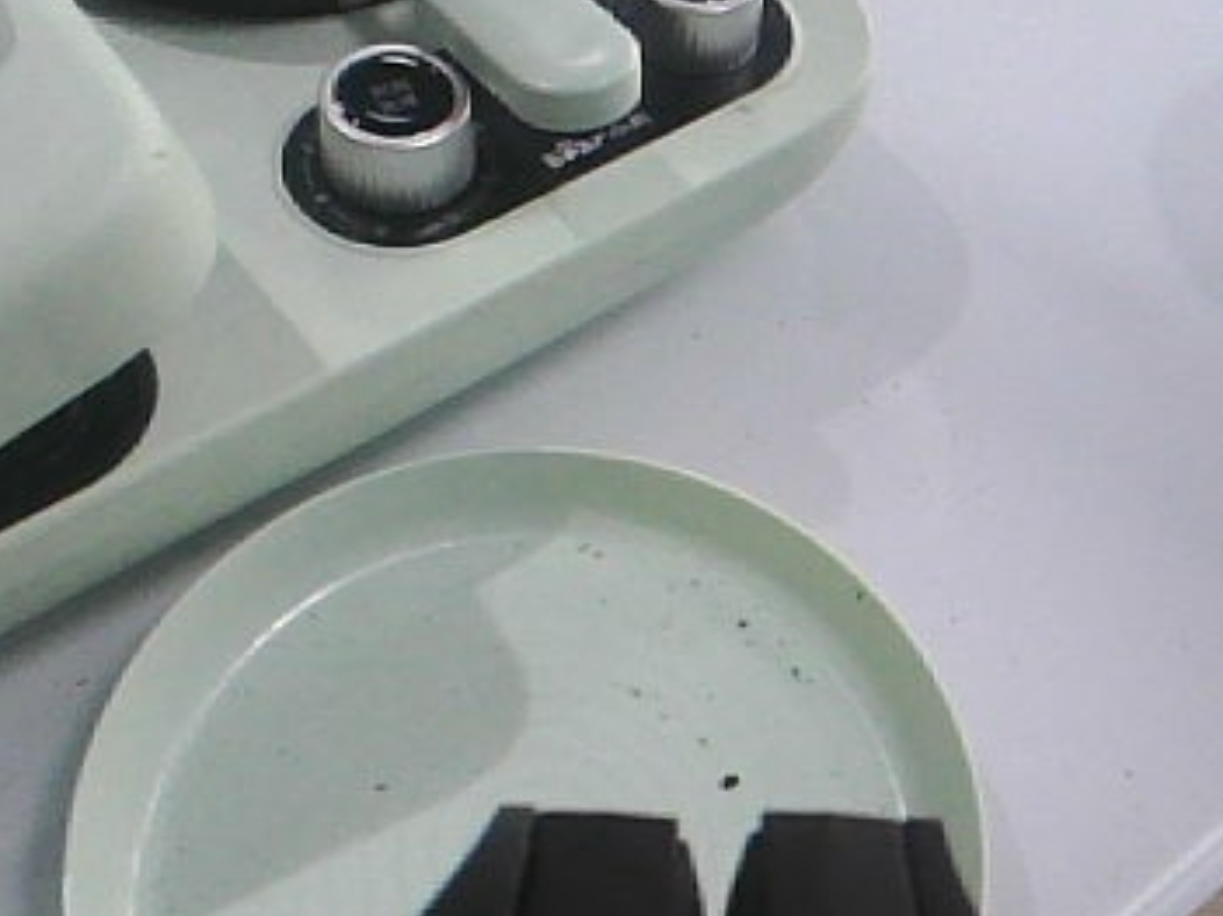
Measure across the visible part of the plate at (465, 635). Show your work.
Real size ≈ 18.0 cm
Edge pixels: (68, 863), (892, 617)
Apparent size = √((892 − 68)² + (863 − 617)²) = 860 px
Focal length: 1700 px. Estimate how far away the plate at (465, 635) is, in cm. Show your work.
Distance from the camera = focal length × real size / apparent size = 1700 × 18.0 / 860 = 35.6 cm
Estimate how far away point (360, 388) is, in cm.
36.8
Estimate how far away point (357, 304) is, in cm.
36.8
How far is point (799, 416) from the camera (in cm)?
44.0
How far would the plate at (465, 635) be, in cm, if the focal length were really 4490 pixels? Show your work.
Distance from the camera = focal length × real size / apparent size = 4490 × 18.0 / 860 = 94.0 cm
